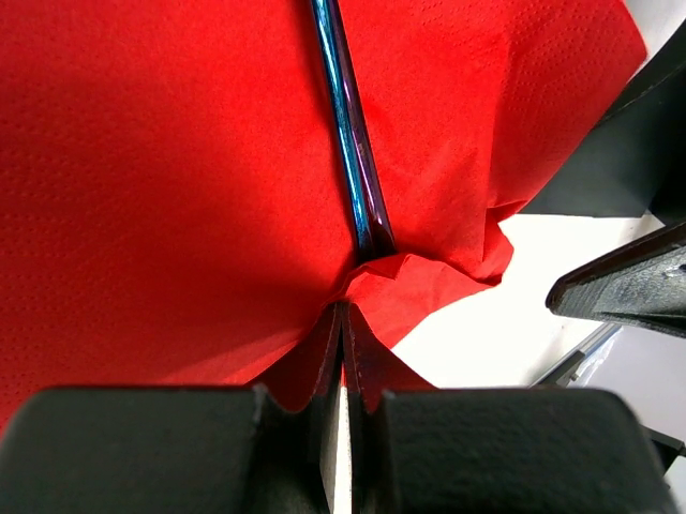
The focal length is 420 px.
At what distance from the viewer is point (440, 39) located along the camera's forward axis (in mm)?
114

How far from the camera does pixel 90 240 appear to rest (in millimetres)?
85

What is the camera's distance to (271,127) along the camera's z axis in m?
0.099

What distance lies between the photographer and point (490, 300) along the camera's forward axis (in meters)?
0.260

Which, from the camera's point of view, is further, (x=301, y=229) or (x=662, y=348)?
(x=662, y=348)

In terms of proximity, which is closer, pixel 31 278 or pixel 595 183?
pixel 31 278

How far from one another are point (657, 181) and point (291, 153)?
161 mm

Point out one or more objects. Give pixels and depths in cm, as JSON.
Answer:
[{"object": "thin bright red paper napkin", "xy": [161, 193], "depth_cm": 9.0}, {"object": "slim iridescent blue-purple metal utensils", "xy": [348, 139], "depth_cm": 11.0}]

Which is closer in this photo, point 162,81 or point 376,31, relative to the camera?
point 162,81

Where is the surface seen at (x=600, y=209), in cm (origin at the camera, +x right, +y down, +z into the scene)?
(11.6, -2.0, 18.7)

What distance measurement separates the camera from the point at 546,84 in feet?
0.449

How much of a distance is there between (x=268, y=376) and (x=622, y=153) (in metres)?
0.169

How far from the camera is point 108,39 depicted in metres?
0.072

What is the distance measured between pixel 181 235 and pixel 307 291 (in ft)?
0.155

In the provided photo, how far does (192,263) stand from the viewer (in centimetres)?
10.3

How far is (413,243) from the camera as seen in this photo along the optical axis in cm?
15.2

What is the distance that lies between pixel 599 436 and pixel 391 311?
137 millimetres

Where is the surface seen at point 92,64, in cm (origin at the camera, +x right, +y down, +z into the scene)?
(-4.2, -3.2, 7.2)
